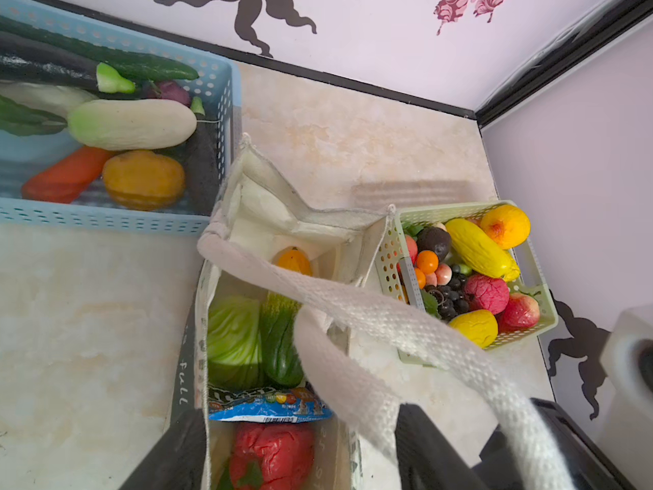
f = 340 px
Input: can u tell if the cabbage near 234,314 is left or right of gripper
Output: Left
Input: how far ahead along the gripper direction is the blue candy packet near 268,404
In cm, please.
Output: 14.8 cm
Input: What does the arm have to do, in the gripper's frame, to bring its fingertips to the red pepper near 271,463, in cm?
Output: 2.1 cm to the left, 20.7 cm down, 11.7 cm forward
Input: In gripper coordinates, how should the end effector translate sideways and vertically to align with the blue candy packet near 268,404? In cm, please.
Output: 2.5 cm to the left, 17.7 cm down
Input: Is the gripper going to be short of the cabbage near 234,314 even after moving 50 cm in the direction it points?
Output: No
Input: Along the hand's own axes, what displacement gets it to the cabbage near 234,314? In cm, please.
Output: 6.3 cm to the left, 14.0 cm down, 21.9 cm forward
